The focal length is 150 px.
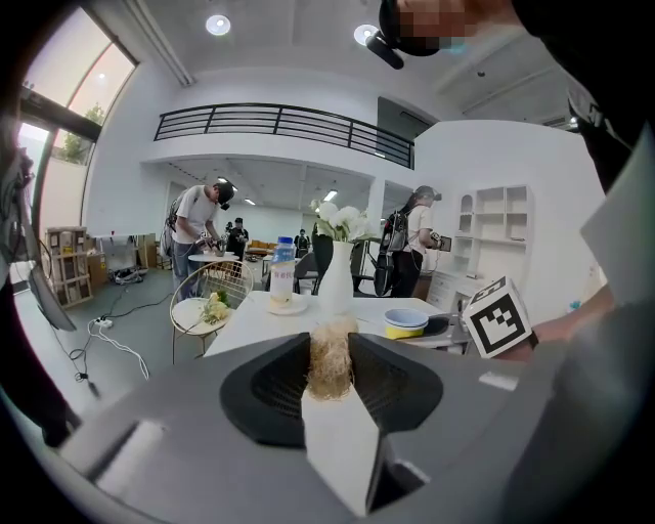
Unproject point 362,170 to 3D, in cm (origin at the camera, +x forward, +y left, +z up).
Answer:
(275.5, -72.6, 175.5)

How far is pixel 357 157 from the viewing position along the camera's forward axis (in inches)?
106.03

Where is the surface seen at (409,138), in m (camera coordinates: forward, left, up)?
(3.099, -2.172, 3.129)

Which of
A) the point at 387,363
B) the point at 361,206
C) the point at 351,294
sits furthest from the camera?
the point at 361,206

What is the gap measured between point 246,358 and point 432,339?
0.736ft

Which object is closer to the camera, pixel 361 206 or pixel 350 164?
pixel 350 164

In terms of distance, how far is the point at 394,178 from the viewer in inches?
113.93

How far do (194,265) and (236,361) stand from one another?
5.748 feet

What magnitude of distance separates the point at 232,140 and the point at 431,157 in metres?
3.87

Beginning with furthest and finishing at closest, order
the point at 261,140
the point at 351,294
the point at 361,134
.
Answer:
the point at 361,134 → the point at 261,140 → the point at 351,294

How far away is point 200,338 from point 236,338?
0.63 m

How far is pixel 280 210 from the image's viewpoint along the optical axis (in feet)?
18.31

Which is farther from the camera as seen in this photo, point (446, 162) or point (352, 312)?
point (446, 162)

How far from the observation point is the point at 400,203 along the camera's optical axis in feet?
13.76

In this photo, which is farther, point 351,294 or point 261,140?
point 261,140

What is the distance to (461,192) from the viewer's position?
1.73 m

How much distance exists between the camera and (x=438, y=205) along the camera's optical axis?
223.4 cm

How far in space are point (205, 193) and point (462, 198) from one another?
3179mm

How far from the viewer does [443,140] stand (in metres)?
2.03

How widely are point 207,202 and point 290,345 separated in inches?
69.35

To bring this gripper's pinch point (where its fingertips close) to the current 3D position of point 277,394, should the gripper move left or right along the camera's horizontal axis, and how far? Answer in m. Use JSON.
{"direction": "left", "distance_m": 0.034}

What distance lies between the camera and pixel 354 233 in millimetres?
353

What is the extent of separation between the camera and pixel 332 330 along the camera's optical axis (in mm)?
111

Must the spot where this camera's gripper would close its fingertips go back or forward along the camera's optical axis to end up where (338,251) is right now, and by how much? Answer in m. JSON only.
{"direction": "forward", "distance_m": 0.304}

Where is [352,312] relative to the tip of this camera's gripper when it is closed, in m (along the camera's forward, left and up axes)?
(0.331, -0.071, -0.105)

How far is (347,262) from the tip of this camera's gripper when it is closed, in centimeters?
32.1

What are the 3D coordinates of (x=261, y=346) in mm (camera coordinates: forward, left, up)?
(80, 38, -52)
